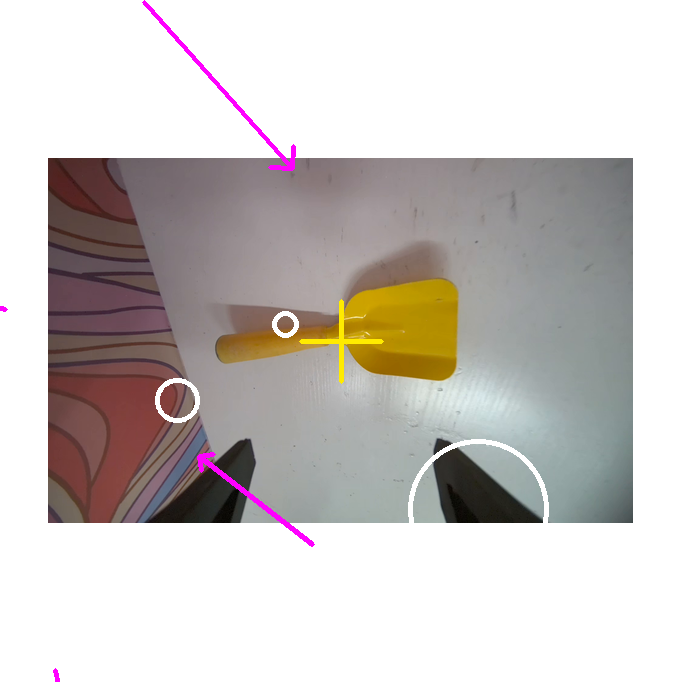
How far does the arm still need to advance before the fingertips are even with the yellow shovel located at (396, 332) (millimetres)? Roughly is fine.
Around 82 millimetres.

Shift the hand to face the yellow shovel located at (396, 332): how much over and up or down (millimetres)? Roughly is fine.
Right 43 millimetres, up 19 millimetres.

